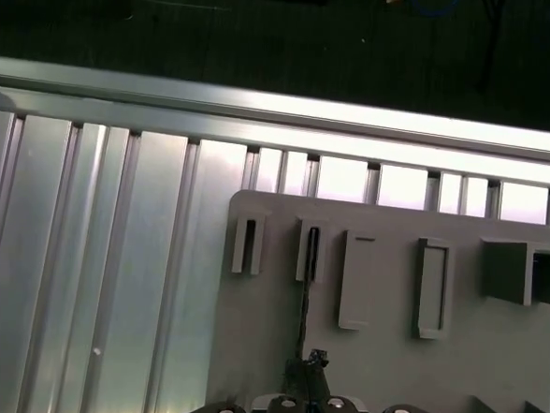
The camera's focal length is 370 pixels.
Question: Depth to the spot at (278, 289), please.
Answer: Along the camera's viewing axis, the spot at (278, 289) is 22.9 cm out.

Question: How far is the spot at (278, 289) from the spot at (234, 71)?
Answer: The Euclidean distance from the spot at (278, 289) to the spot at (234, 71) measures 94.3 cm.

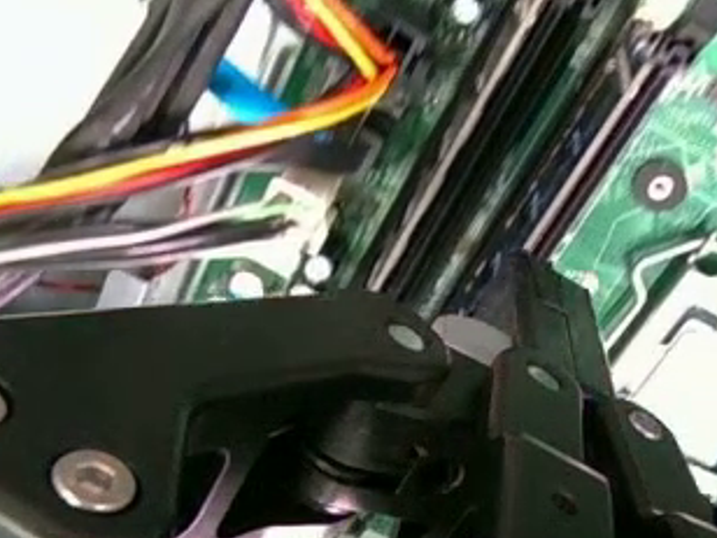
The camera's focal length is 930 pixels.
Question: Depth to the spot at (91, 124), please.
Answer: Along the camera's viewing axis, the spot at (91, 124) is 15.6 cm out.

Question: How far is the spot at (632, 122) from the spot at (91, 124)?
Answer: The Euclidean distance from the spot at (632, 122) to the spot at (91, 124) measures 10.2 cm.

